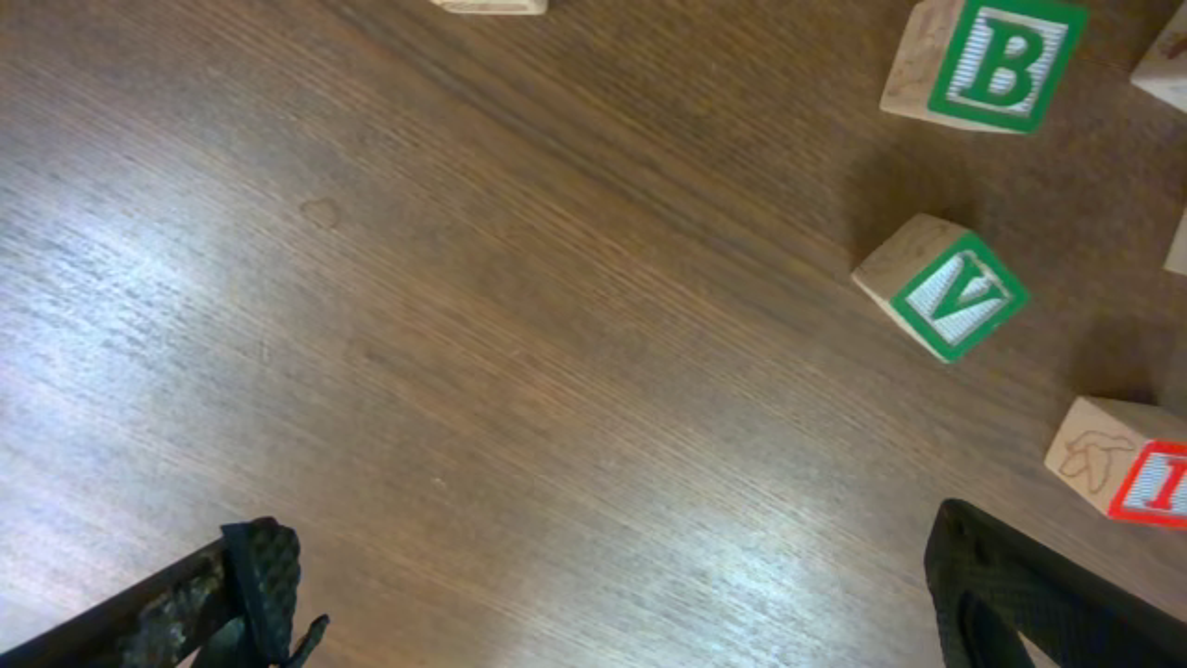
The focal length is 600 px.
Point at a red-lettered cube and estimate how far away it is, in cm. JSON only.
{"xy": [1134, 462], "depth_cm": 18.9}
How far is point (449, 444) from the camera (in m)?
0.234
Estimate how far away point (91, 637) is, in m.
0.061
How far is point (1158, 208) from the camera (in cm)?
19.0
